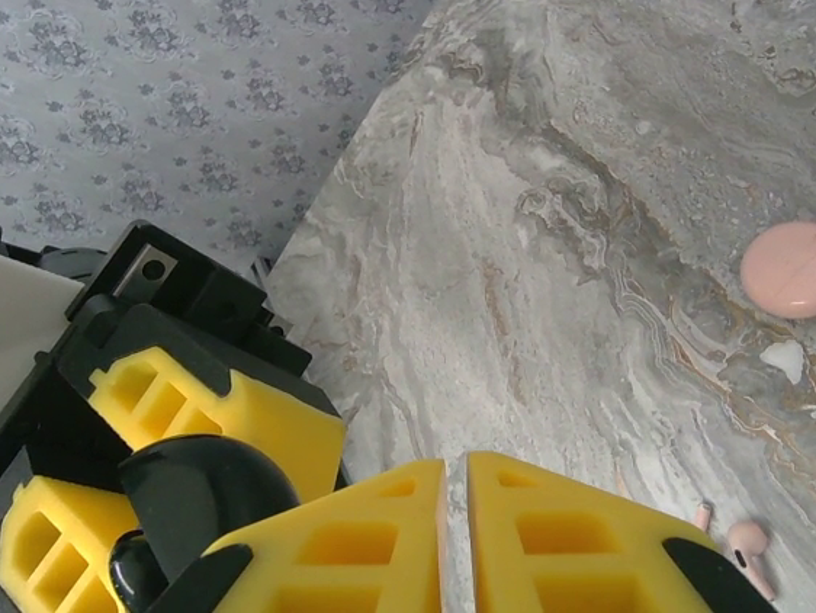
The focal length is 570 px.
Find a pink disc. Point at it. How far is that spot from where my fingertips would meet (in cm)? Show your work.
Where the fingertips would meet: pixel (456, 479), depth: about 9.4 cm
Pink disc: pixel (797, 269), depth: about 27.2 cm
Ahead = object depth - fingertip depth = 27.2 - 9.4 = 17.8 cm
Right of the fingertips: about 16.7 cm
Down from the fingertips: about -3.3 cm
Distance = sqrt(ahead^2 + right^2 + down^2) = sqrt(17.8^2 + 16.7^2 + (-3.3)^2) = 24.6 cm
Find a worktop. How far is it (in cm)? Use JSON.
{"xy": [564, 177], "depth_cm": 42.5}
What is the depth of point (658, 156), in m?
0.373
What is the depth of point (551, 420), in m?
0.367
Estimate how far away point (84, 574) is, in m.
0.116
